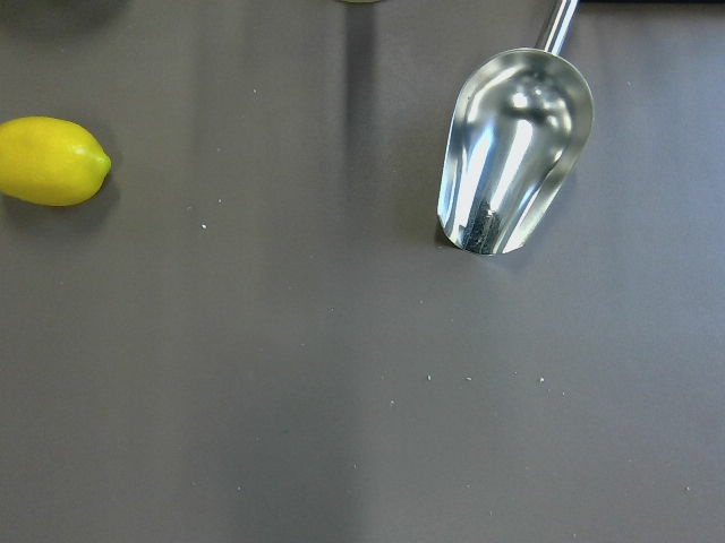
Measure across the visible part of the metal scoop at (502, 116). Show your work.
Actual size: about 9.6 cm
Edge pixels: (460, 95), (579, 154)
Size in pixels = sqrt((579 - 460)^2 + (154 - 95)^2) = 133 px
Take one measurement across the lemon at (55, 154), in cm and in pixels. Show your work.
Actual size: about 6.1 cm
Edge pixels: (55, 119), (55, 205)
Size in pixels = 205 - 119 = 86 px
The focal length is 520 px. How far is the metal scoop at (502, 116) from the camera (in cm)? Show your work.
Depth = focal length * actual size / size in pixels = 520 * 9.6 / 133 = 37.5 cm
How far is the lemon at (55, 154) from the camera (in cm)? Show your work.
Depth = focal length * actual size / size in pixels = 520 * 6.1 / 86 = 36.9 cm
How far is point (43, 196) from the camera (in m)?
0.376
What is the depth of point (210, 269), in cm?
40.0
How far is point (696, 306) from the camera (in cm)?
38.3
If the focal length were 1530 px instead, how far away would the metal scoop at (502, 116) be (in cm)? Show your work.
Depth = focal length * actual size / size in pixels = 1530 * 9.6 / 133 = 110.4 cm
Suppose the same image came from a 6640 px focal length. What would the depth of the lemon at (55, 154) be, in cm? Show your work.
Depth = focal length * actual size / size in pixels = 6640 * 6.1 / 86 = 471.0 cm
